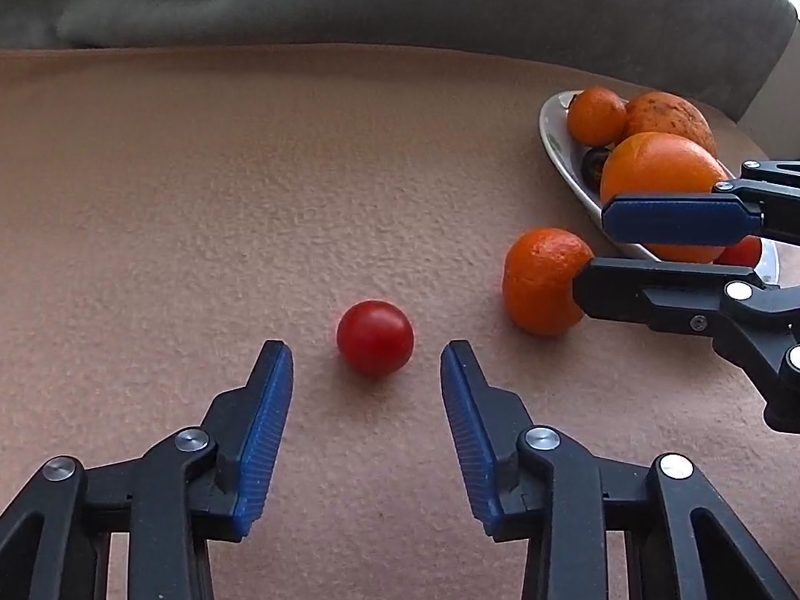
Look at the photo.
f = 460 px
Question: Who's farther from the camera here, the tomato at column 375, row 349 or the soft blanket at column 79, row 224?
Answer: the soft blanket

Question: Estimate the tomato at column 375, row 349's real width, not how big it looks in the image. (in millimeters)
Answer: 26 millimeters

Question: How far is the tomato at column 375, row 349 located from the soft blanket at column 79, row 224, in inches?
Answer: 5.1 inches

